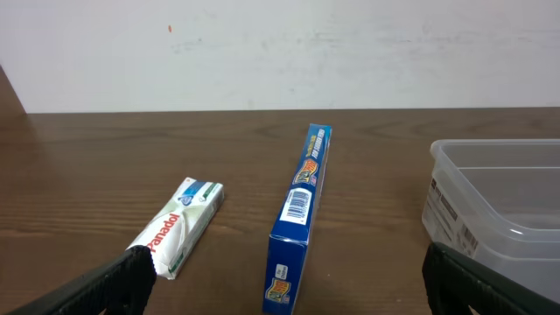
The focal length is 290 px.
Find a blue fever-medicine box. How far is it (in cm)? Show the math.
Pixel: (290, 234)
Endpoints: (278, 214), (312, 222)
Size in the image = √((312 − 278)² + (222 − 214)²) = 35 px
Physical size ≈ 2.4 cm
Depth = focal length × physical size / size in the image = 290 × 2.4 / 35 = 19.9 cm
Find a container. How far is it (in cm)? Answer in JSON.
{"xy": [491, 214], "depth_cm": 20.5}
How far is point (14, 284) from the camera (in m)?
0.27
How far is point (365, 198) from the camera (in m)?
0.37
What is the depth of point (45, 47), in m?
0.53
